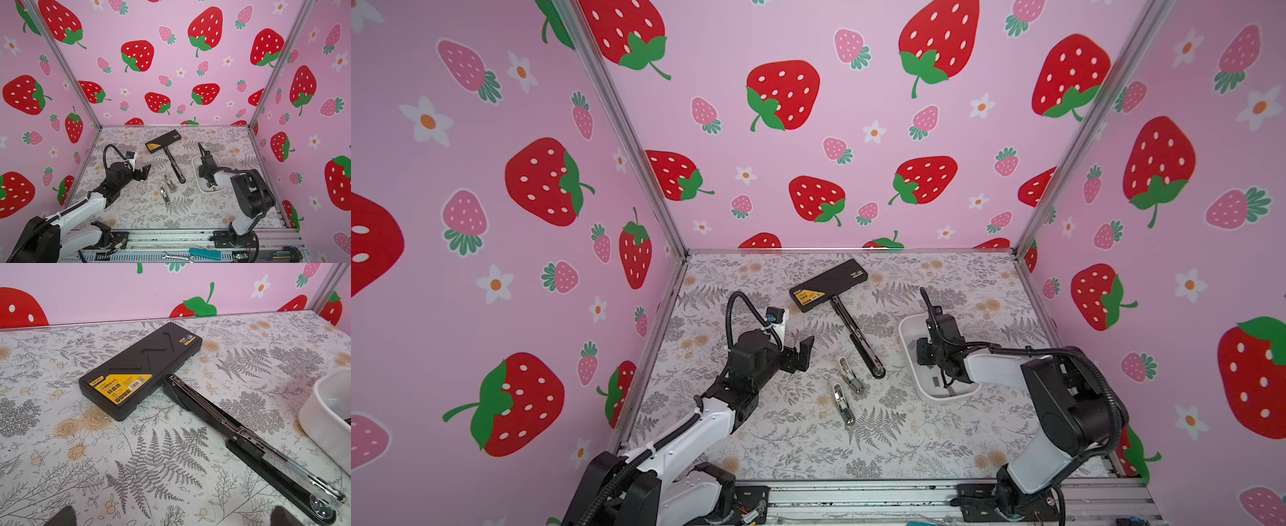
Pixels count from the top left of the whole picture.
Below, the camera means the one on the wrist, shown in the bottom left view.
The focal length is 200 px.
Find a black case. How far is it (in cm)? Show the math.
Pixel: (142, 370)
Endpoints: (126, 348), (160, 386)
Apparent size = √((160 − 126)² + (386 − 348)²) = 51 px
Real size ≈ 9.3 cm
Distance from the camera = focal length × real size ÷ apparent size = 200 × 9.3 ÷ 51 = 36.5 cm
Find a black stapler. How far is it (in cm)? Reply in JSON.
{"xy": [252, 441], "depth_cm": 27.8}
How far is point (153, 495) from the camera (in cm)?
24.1
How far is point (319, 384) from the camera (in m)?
0.317
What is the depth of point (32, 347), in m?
0.367
